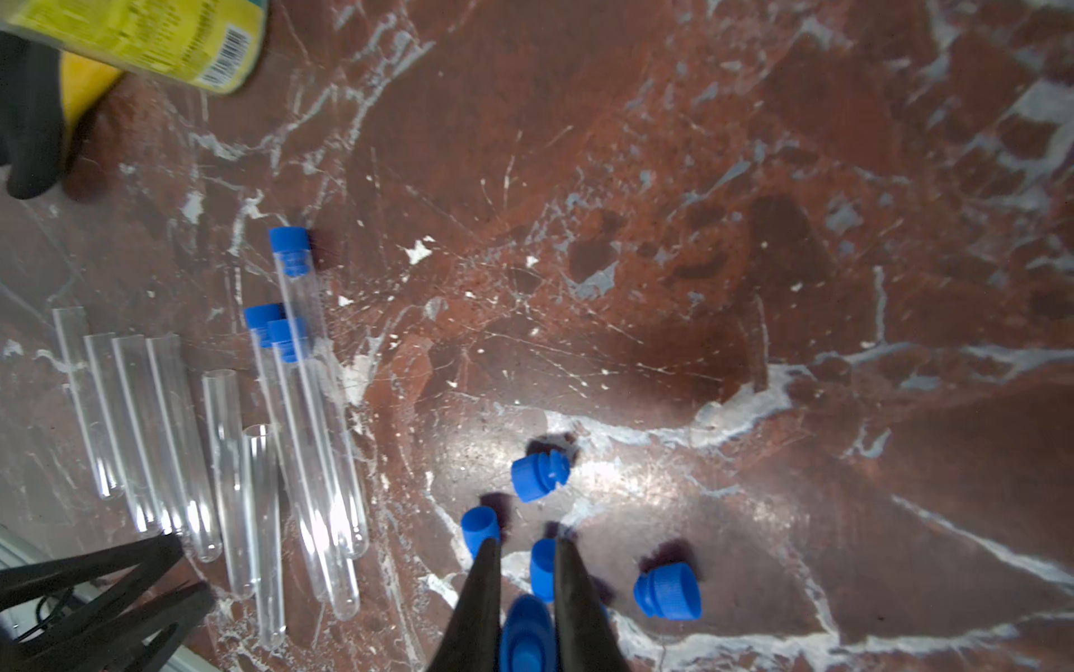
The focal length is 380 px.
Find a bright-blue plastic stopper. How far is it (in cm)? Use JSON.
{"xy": [479, 521], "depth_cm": 16.1}
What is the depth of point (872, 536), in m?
0.12
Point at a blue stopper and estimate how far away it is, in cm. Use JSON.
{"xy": [665, 589], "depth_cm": 13.1}
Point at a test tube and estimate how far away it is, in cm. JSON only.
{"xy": [218, 381], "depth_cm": 23.2}
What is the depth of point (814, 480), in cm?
11.9
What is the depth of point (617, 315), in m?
0.13
